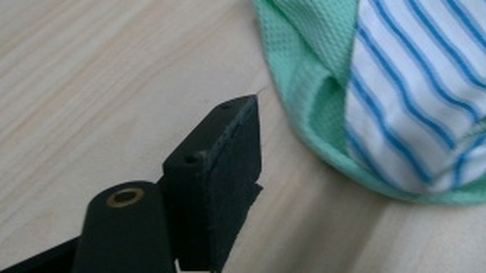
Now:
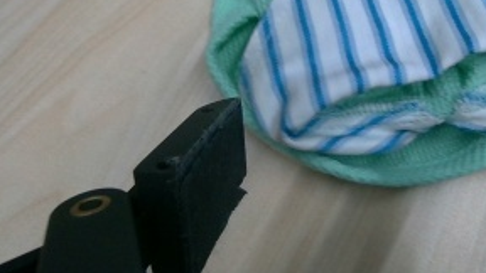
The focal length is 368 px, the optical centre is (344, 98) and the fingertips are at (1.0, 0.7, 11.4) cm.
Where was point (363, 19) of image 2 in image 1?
[437, 52]
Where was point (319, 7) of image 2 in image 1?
[396, 51]
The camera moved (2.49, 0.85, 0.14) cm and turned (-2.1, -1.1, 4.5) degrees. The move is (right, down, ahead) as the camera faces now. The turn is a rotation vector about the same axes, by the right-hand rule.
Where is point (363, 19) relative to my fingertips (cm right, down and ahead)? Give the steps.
Same point in image 1: (437, 52)
Lens distortion: small
Corrected for the turn = (437, 52) rotated by (2.1, 1.1, -4.5) degrees = (441, 30)
Disparity in x = 441 − 363 = 78 px
Pixels from centre = 441 − 344 = 97 px
Depth = (focal length × move right − pixels from centre × move ahead) / disparity = (368 × 2.49 − 97 × 0.14) / 78 = (916.32 − 13.58) / 78 = 902.74 / 78 = 11.6 cm
Right of the camera = (x − centre x) × depth / focal length = (363 − 344) × 11.6 / 368 = 0.6 cm
Down from the camera = (y − centre y) × depth / focal length = (19 − 98) × 11.6 / 368 = -2.5 cm
Offset = (right, down, depth) − fingertips = (0.6, -2.5, 11.6) − (1.0, 0.7, 11.4) = (-0.4, -3.2, 0.2) cm
Between the fingers? no
